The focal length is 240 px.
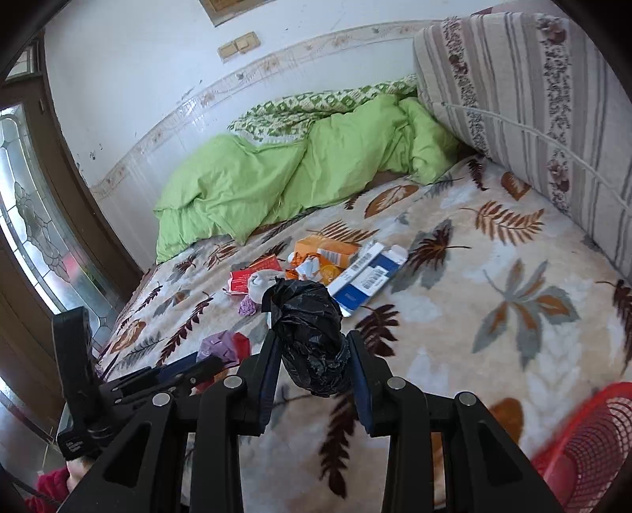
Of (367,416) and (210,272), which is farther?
(210,272)

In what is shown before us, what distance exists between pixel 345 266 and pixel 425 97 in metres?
0.546

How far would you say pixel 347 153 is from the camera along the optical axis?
59.5cm

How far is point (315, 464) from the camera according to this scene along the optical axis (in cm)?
17.8

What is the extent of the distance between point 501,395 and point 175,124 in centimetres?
126.7

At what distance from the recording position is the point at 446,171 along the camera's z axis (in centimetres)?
50.8

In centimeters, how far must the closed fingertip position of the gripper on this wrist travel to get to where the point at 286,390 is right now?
16.4

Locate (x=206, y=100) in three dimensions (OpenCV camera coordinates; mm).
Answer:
(-437, -716, 753)

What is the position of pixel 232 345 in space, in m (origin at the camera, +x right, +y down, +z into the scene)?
(-0.077, 0.071, 0.219)

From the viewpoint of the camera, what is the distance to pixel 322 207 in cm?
65.2

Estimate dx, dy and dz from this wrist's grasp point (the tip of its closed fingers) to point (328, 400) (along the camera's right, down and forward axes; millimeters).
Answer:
(16, 97, 98)

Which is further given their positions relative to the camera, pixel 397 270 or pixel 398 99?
pixel 398 99

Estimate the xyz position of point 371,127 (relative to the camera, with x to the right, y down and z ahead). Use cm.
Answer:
(16.2, -39.5, 56.0)

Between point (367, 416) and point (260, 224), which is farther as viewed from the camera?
point (260, 224)

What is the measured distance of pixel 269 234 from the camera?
63.2cm

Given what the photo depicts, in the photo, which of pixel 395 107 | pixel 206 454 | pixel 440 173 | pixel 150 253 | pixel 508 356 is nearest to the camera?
pixel 206 454

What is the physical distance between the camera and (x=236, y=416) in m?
0.063

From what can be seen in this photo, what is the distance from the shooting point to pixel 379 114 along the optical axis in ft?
1.826

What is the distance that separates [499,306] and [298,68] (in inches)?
39.45

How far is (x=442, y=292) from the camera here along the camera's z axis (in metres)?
0.277

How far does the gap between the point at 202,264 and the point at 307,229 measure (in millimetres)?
328

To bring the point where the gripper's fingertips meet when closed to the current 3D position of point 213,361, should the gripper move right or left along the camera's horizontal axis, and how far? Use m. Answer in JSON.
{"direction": "left", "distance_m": 0.091}

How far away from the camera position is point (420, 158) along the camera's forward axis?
0.504 m

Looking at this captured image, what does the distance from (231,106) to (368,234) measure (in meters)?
0.813

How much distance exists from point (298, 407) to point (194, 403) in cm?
19.7

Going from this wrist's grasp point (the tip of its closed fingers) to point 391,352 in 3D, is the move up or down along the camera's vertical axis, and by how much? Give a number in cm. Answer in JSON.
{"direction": "down", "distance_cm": 5.0}

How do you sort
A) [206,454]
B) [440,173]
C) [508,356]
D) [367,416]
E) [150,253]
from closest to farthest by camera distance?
1. [206,454]
2. [367,416]
3. [508,356]
4. [440,173]
5. [150,253]
